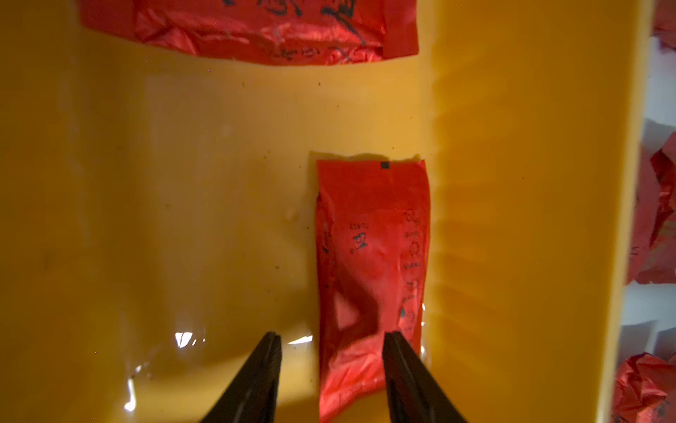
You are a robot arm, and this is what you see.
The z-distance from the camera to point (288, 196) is 96 millimetres.
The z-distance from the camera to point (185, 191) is 85 millimetres.
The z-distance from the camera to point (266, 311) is 98 millimetres.
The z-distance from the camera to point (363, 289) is 96 millimetres.
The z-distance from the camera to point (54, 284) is 68 millimetres.
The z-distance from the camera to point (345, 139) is 100 millimetres.
